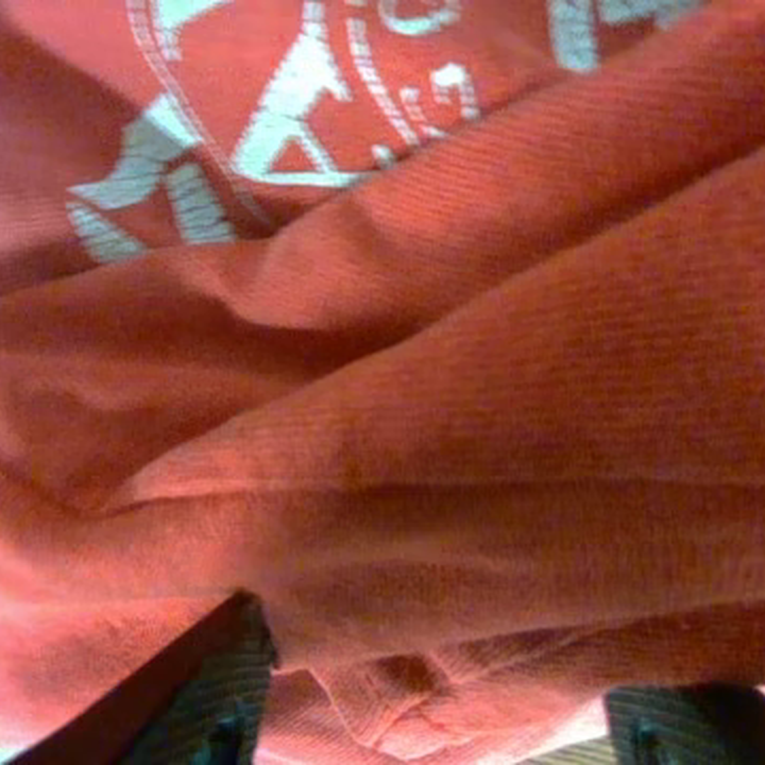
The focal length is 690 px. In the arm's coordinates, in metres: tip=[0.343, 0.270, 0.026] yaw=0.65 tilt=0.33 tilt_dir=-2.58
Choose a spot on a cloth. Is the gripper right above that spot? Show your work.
Cloth: pixel (606, 389)
Spot straight below the gripper: (432, 633)
Gap right in the image ≈ 0.020 m
Gap up in the image ≈ 0.044 m
Image right, in the arm's axes = (cos(yaw), sin(yaw)) = (cos(0.65), sin(0.65)) = (0.796, 0.605)
Image up, in the arm's axes = (-sin(yaw), cos(yaw)) = (-0.605, 0.796)
Move = gap right × image right + gap up × image up = 0.020 × (0.796, 0.605) + 0.044 × (-0.605, 0.796) = (-0.011, 0.047) m
Goal = tip + move = (0.343, 0.270) + (-0.011, 0.047) = (0.332, 0.317) m
Length of the move = √((-0.011)² + 0.047²) = 0.048 m
Lined up (within 0.02 m)? 0.048 ≥ 0.02, so no
